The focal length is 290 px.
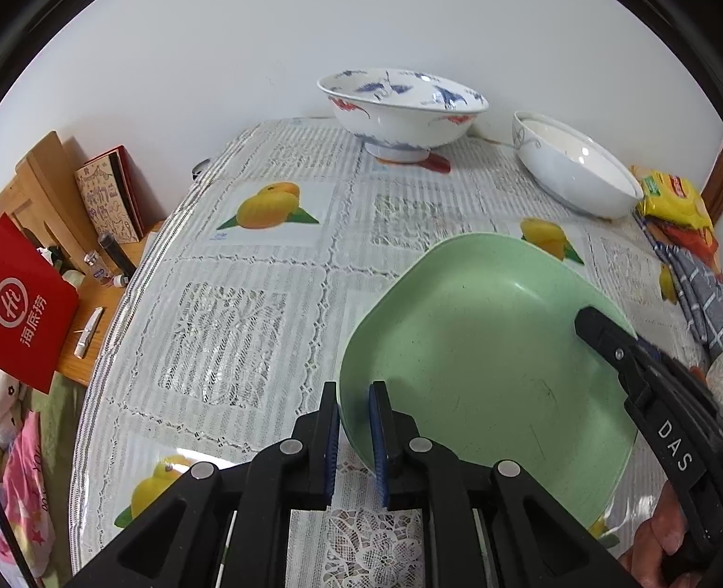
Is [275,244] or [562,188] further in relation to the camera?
[562,188]

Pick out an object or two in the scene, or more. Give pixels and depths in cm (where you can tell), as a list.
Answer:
- white bowl (576, 172): 21.0 cm
- square green plate (480, 348): 14.3 cm
- blue-and-red patterned bowl (402, 111): 20.1 cm
- table (245, 273): 19.1 cm
- red bag (20, 315)

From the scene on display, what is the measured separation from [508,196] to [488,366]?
0.672 feet

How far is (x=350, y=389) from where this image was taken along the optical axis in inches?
4.43

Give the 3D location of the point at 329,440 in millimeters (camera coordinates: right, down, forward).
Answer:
(-10, 44, 79)

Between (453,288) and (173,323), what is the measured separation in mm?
180

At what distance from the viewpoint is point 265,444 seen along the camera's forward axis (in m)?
0.129

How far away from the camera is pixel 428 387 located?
0.132m

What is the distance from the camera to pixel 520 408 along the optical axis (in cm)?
12.9

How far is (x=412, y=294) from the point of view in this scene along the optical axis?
14.2cm

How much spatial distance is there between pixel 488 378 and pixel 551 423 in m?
0.050

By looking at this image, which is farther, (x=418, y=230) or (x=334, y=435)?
(x=418, y=230)

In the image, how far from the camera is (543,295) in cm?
14.6

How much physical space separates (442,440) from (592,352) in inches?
4.14

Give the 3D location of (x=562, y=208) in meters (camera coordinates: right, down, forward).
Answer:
(0.234, -0.105, 0.267)

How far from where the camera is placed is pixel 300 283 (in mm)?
187

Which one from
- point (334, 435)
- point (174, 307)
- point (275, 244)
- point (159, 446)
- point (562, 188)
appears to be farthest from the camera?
point (562, 188)

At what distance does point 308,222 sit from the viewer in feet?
0.728
